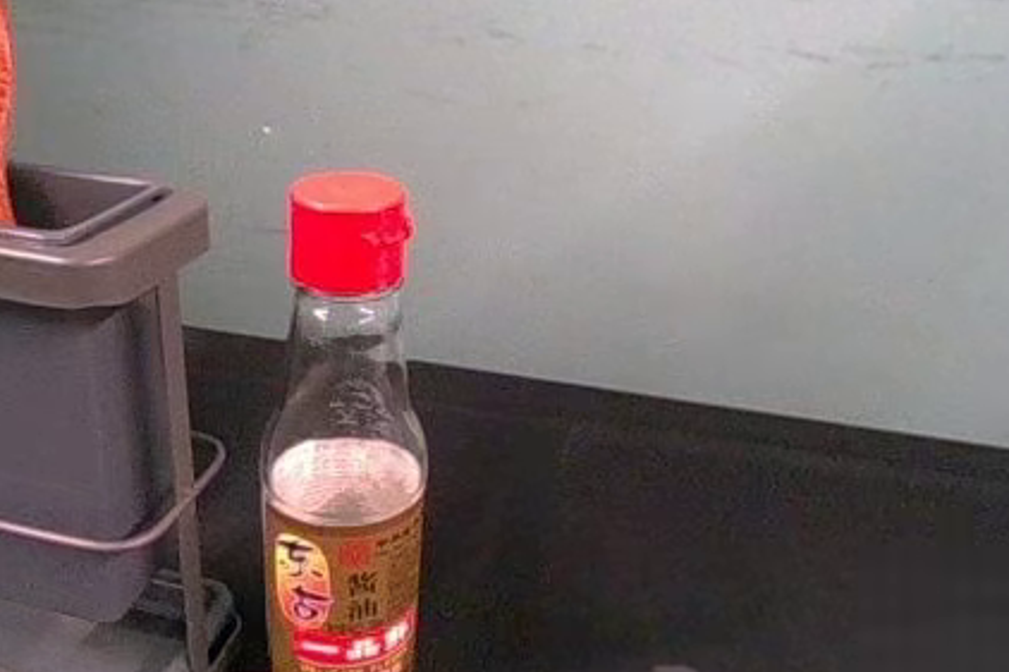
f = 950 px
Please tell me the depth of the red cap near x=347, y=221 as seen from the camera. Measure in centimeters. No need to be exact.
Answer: 23 centimeters
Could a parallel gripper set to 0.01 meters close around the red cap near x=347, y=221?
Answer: nope
